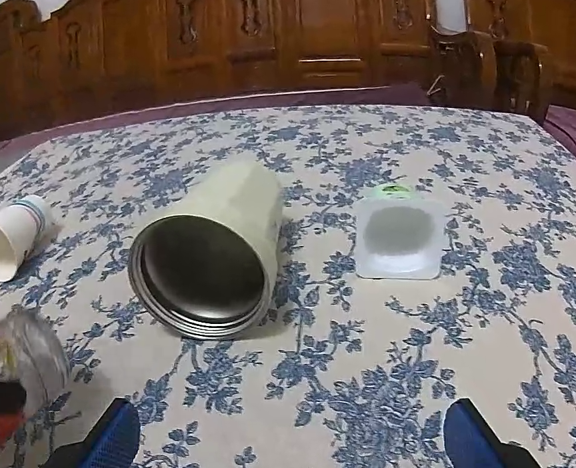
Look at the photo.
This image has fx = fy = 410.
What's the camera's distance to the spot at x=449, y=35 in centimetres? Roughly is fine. 88 centimetres
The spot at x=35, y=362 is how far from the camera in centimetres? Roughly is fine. 17 centimetres
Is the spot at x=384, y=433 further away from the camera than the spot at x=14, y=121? no
